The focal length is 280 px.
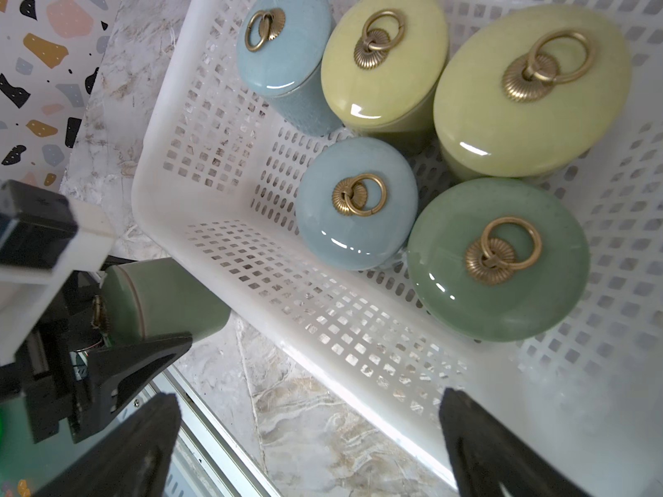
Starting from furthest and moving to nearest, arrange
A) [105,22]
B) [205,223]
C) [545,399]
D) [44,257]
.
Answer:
[105,22]
[205,223]
[545,399]
[44,257]

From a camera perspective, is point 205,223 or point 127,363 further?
point 205,223

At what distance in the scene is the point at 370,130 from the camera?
0.188 meters

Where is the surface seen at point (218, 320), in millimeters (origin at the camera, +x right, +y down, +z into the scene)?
(-104, 61, 247)

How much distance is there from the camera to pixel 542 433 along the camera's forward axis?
0.482 feet

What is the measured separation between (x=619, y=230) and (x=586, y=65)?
91 millimetres

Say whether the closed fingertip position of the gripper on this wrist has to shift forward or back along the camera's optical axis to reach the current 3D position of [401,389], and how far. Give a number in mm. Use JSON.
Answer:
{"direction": "forward", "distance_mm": 67}

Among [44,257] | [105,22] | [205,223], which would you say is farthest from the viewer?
[105,22]

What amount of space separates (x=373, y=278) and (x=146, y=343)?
0.606 feet

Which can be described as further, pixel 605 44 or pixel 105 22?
pixel 105 22

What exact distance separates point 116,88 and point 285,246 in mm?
416

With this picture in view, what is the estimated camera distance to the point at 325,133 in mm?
278

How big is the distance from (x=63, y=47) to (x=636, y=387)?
758 millimetres

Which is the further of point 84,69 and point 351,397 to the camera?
point 84,69

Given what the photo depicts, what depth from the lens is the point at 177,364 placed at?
0.343 metres

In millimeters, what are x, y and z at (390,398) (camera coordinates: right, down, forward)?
(32, 76, 155)

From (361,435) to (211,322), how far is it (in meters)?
0.166

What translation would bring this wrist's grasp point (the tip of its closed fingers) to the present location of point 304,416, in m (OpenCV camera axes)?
(-0.021, 0.107, 0.183)

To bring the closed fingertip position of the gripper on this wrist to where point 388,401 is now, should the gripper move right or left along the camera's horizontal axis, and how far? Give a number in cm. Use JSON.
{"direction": "right", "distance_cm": 3.6}

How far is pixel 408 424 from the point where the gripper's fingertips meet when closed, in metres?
0.077

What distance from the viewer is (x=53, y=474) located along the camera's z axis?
43.2cm

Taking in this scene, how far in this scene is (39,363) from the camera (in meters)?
0.153

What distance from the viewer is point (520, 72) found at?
13.9 cm

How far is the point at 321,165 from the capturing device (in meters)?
0.182

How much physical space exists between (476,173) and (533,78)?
0.146 ft

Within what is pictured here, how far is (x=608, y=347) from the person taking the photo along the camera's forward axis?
143 mm

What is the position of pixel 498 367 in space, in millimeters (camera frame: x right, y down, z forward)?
(118, 79, 208)
